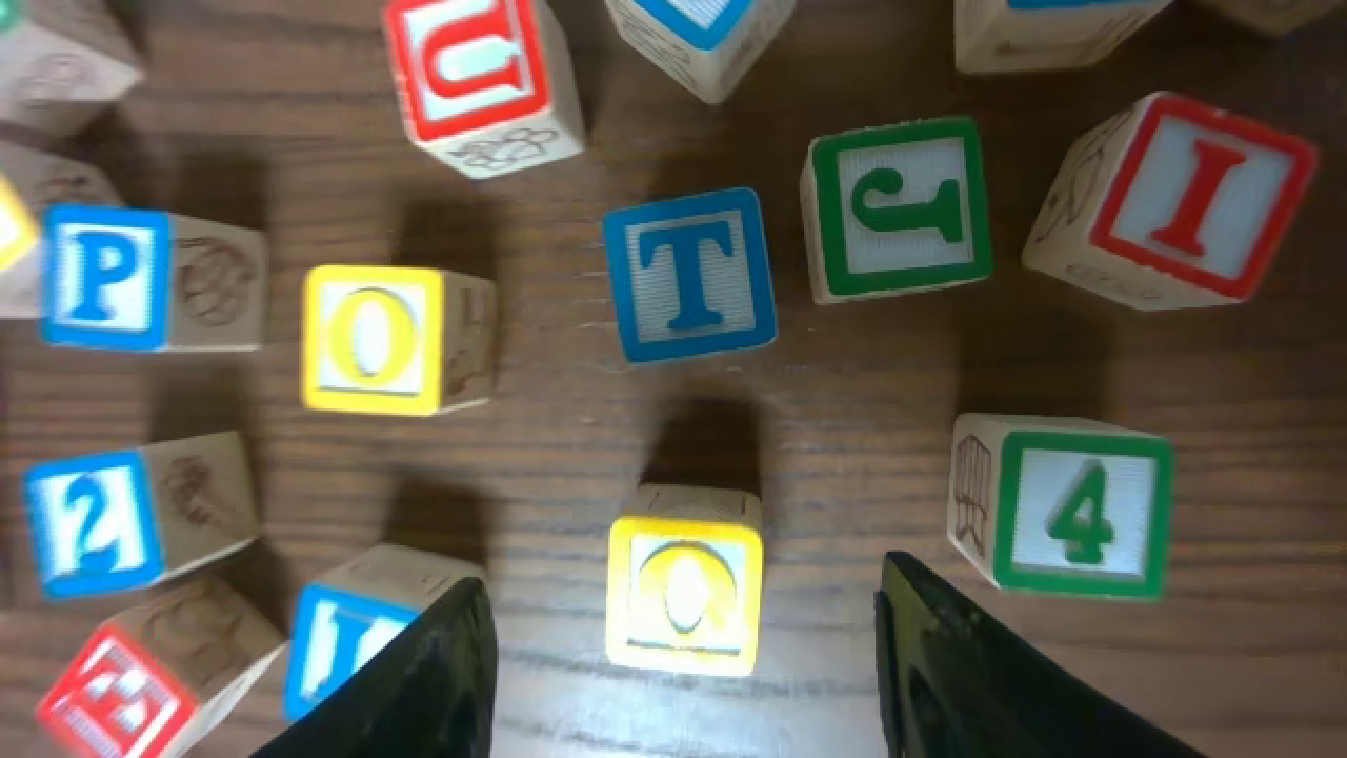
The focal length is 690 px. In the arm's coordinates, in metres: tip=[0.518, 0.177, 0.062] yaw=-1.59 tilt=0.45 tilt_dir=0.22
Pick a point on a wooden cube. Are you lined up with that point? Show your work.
Wooden cube: at (685, 537)
Going straight down, the gripper lands at: (689, 557)
Offset right in the image: about -0.001 m
Offset up in the image: about 0.003 m
Image right, in the arm's axes = (cos(yaw), sin(yaw)) = (cos(-1.59), sin(-1.59)) = (-0.019, -1.000)
Image up, in the arm's axes = (-sin(yaw), cos(yaw)) = (1.000, -0.019)
Move = offset right * image right + offset up * image up = -0.001 * (-0.019, -1.000) + 0.003 * (1.000, -0.019) = (0.003, 0.001) m
New position = tip + move = (0.518, 0.177) + (0.003, 0.001) = (0.521, 0.178) m
Distance to move = sqrt(0.003^2 + 0.001^2) = 0.003 m
Lined up (within 0.02 m)? 0.003 < 0.02, so yes
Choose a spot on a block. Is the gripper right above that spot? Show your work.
Block: at (1181, 186)
Going straight down, the gripper lands at: (689, 557)
Offset right in the image: about 0.088 m
Offset up in the image: about 0.069 m
Image right, in the arm's axes = (cos(yaw), sin(yaw)) = (cos(-1.59), sin(-1.59)) = (-0.019, -1.000)
Image up, in the arm's axes = (-sin(yaw), cos(yaw)) = (1.000, -0.019)
Move = offset right * image right + offset up * image up = 0.088 * (-0.019, -1.000) + 0.069 * (1.000, -0.019) = (0.067, -0.089) m
New position = tip + move = (0.518, 0.177) + (0.067, -0.089) = (0.585, 0.088) m
Distance to move = sqrt(0.067^2 + (-0.089)^2) = 0.111 m
Lined up (within 0.02 m)? 0.111 >= 0.02, so no
